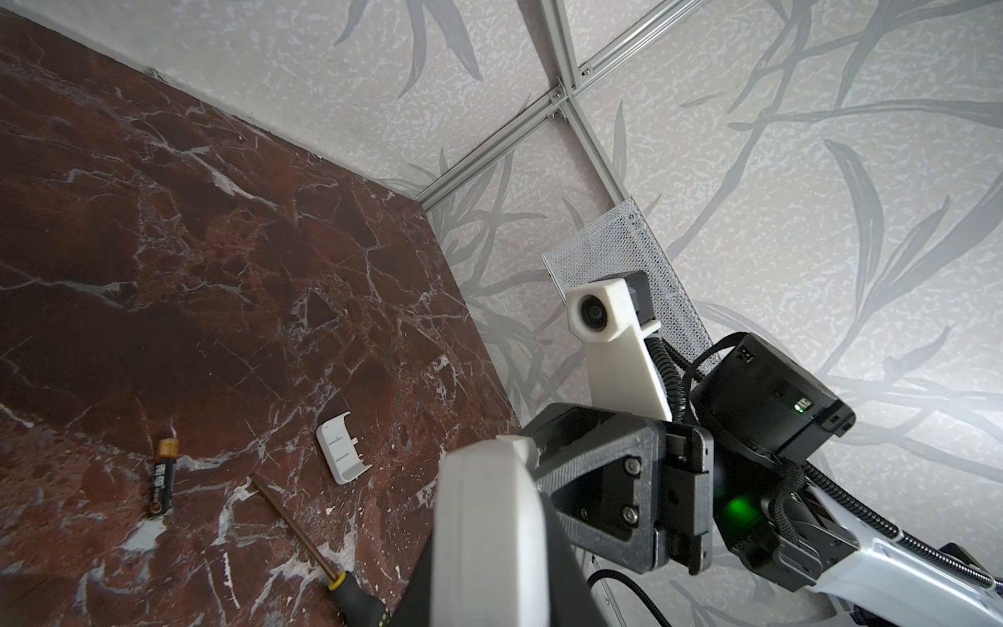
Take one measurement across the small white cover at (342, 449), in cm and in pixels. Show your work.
Real span ≈ 5.7 cm
Opposite edges: (331, 418), (353, 479)
Span in the image = √((353 - 331)² + (479 - 418)²) = 65 px
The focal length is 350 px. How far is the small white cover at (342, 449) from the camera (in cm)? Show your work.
Distance from the camera = focal length · real span / span in the image = 350 · 5.7 / 65 = 30.7 cm
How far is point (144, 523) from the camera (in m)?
0.203
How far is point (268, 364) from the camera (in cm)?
31.1
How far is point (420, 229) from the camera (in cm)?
71.0
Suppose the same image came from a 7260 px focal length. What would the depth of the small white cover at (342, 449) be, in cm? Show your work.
Distance from the camera = focal length · real span / span in the image = 7260 · 5.7 / 65 = 636.6 cm
